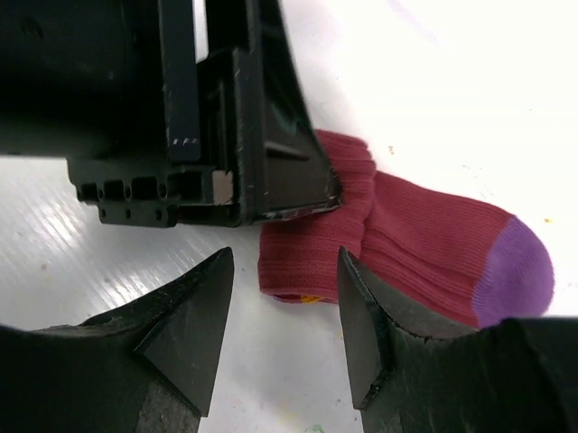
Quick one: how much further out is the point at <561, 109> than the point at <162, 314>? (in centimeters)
15.3 cm.
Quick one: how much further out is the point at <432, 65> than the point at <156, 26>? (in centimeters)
14.2 cm.
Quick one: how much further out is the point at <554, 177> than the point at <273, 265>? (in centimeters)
5.6 cm.
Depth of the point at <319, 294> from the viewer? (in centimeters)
16.4 cm.
